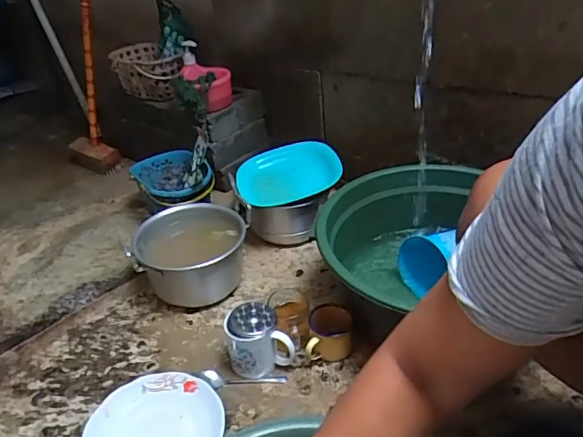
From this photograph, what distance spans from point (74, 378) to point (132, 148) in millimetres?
891

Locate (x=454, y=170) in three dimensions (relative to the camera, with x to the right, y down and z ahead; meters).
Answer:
(0.321, -0.094, 0.941)

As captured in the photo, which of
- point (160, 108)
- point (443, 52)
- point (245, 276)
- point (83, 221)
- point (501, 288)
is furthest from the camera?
point (160, 108)

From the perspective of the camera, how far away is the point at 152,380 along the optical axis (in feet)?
2.477

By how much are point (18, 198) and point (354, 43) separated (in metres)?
0.966

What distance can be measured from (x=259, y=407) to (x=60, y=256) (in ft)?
1.969

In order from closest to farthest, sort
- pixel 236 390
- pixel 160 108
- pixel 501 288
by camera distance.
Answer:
pixel 501 288 → pixel 236 390 → pixel 160 108

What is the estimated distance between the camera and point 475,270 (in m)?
0.326

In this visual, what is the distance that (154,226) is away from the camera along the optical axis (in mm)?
969

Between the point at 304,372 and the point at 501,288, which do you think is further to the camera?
the point at 304,372

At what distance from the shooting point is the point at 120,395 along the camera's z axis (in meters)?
0.726

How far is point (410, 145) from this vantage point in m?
1.080

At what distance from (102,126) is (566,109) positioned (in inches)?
55.95

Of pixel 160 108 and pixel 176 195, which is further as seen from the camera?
pixel 160 108

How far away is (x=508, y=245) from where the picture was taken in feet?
0.962

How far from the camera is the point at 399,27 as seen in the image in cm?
89.1

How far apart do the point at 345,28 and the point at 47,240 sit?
2.668 feet

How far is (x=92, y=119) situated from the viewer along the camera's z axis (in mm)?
1391

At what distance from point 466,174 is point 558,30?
0.292m

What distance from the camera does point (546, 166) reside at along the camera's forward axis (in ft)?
0.844

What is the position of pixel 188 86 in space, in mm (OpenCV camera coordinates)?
(-242, -309, 1118)

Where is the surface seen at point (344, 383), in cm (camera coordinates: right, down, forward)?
(8.5, 26.4, 76.7)

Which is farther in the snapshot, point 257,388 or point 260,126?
point 260,126
